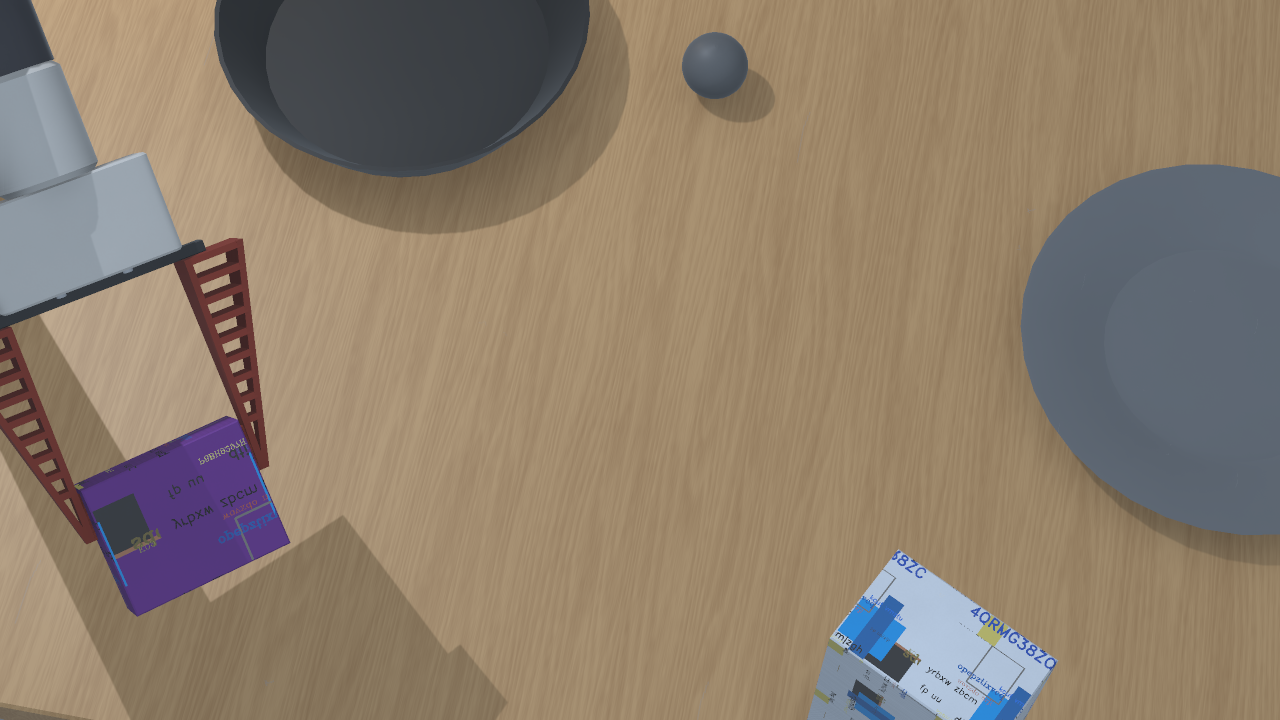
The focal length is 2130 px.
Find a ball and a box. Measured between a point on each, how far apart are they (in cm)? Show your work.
Ball: at (715, 65), depth ≈ 135.2 cm
Box: at (182, 514), depth ≈ 105.1 cm
Offset across the image ≈ 38.0 cm
Depth offset = 135.2 - 105.1 = 30.1 cm
Straight-line distance = sqrt(offset across the image^2 + depth offset^2) = sqrt(38.0^2 + 30.1^2) = 48.5 cm
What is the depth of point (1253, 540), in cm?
125.0
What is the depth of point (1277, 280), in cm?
132.6
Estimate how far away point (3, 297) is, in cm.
100.6
